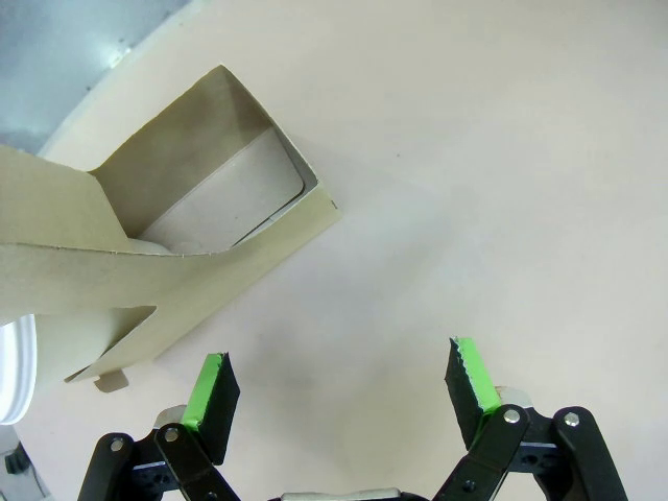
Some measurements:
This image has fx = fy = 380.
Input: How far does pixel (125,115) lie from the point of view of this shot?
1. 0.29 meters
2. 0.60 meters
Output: 1
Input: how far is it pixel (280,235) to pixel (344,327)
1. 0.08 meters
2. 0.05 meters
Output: 1
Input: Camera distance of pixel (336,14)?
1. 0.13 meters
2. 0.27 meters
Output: 2
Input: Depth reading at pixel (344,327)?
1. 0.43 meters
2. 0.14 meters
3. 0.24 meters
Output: 3
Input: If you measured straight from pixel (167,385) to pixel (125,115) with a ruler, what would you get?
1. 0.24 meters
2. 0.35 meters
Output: 1
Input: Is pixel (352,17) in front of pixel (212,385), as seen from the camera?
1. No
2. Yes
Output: 1
